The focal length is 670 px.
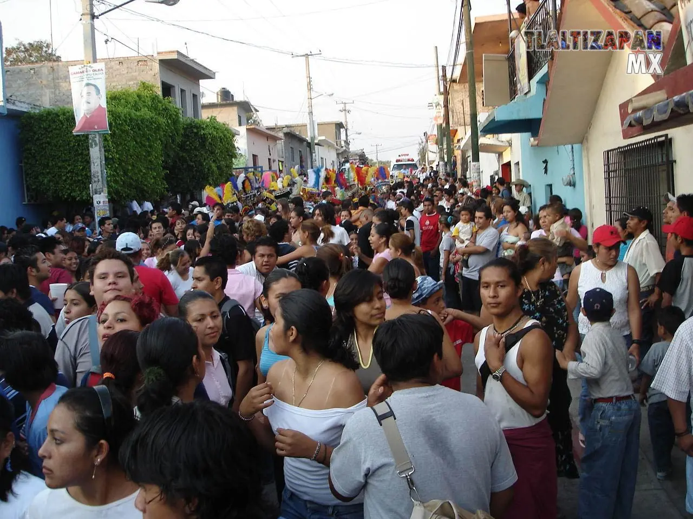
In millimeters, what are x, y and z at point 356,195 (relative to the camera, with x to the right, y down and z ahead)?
(408, -2590, 27406)

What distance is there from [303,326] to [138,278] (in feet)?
7.81

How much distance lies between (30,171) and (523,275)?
18.4m

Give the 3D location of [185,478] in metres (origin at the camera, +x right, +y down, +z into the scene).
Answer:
(-0.47, 0.64, 1.97)

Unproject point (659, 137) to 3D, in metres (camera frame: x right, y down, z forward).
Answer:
(3.96, -1.55, 8.53)

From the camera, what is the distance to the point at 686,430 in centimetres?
364

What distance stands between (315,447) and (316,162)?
62.6m

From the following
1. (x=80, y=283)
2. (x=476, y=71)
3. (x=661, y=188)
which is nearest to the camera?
(x=80, y=283)

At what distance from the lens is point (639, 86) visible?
895 centimetres

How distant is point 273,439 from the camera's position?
3105 mm

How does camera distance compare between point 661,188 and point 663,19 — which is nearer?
point 663,19

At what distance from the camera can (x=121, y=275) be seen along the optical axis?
4.56 meters

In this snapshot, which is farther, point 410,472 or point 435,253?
point 435,253

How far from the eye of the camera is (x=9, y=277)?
5.21 m

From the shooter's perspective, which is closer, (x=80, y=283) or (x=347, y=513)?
(x=347, y=513)

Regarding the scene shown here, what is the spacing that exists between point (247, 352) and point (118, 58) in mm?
28383

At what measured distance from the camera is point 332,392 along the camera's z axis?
300 cm

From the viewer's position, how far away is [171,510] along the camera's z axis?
2006 mm

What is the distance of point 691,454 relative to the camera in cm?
365

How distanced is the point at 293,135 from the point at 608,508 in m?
54.0

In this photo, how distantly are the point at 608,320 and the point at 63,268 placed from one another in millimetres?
5869

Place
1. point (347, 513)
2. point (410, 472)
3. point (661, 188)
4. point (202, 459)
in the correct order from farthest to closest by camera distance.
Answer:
point (661, 188) > point (347, 513) > point (410, 472) > point (202, 459)

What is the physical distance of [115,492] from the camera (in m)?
2.40
